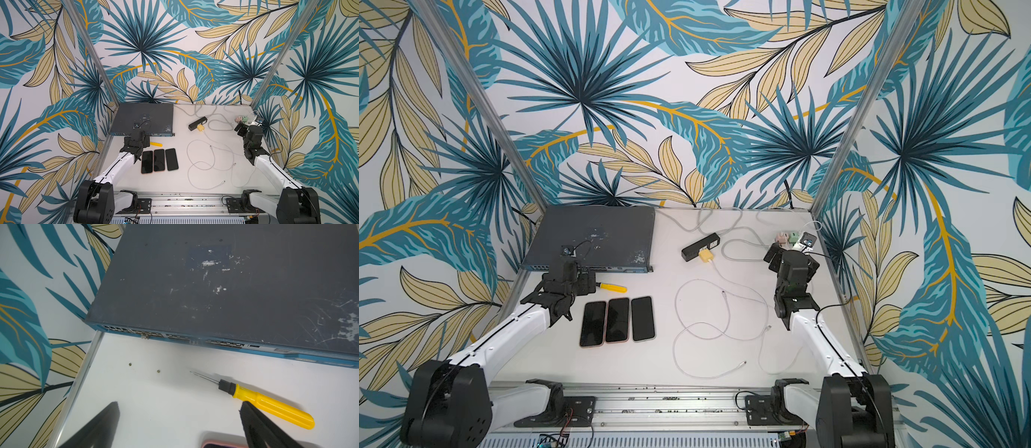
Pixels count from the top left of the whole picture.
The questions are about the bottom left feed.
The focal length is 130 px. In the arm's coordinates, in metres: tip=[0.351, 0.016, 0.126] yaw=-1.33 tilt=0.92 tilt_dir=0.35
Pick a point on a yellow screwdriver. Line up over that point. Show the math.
Yellow screwdriver: pixel (272, 407)
Spot straight below the gripper: (190, 402)
Gap right in the picture ≈ 0.107 m
Gap up in the picture ≈ -0.007 m
Picture right, in the arm's axes = (cos(yaw), sin(yaw)) = (cos(-1.33), sin(-1.33)) = (0.238, -0.971)
Picture up, in the arm's axes = (-sin(yaw), cos(yaw)) = (0.971, 0.238)
Move = gap right × picture right + gap up × picture up = 0.107 × (0.238, -0.971) + (-0.007) × (0.971, 0.238) = (0.019, -0.106) m
Goal = tip + move = (0.351, 0.016) + (0.019, -0.106) = (0.370, -0.090) m
Length of the move = √(0.019² + (-0.106)²) = 0.108 m
Lined up before the move (within 0.02 m)? 0.108 ≥ 0.02, so no
